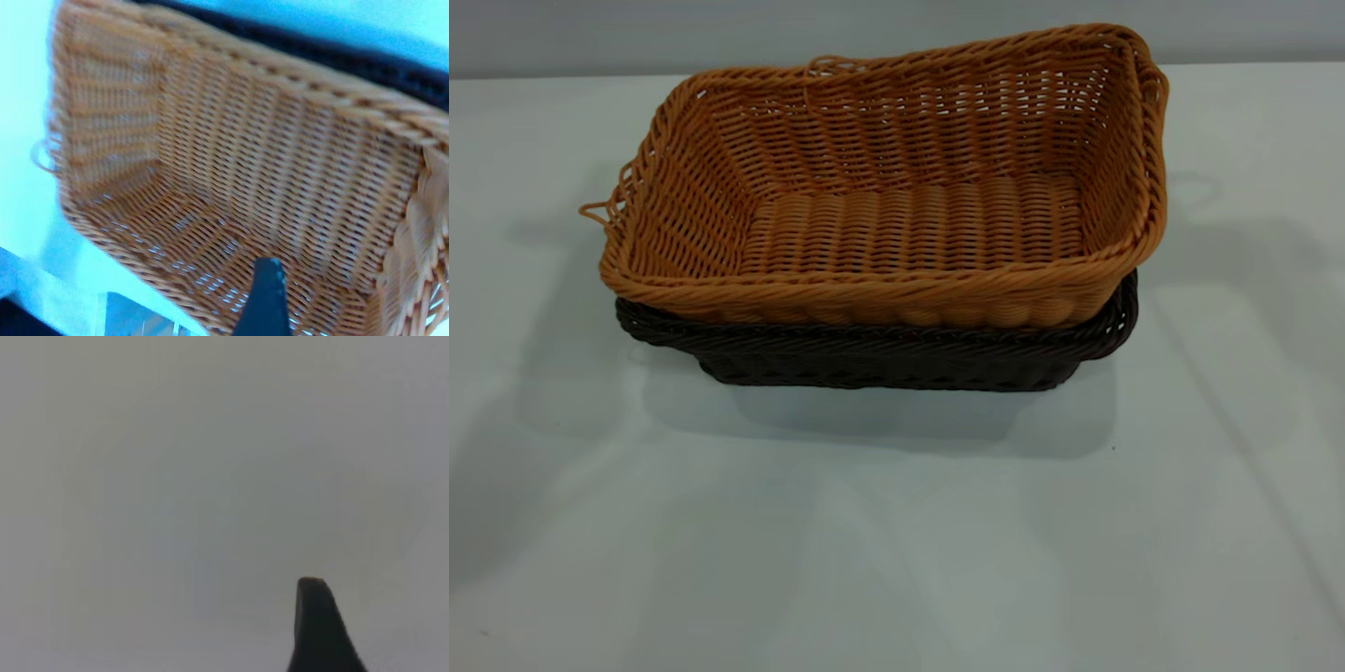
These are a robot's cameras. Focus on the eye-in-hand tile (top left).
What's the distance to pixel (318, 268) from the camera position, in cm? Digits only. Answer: 38.7
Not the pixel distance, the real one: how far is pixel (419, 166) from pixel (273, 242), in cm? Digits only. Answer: 14.7
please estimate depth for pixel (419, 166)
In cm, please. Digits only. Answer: 32.4
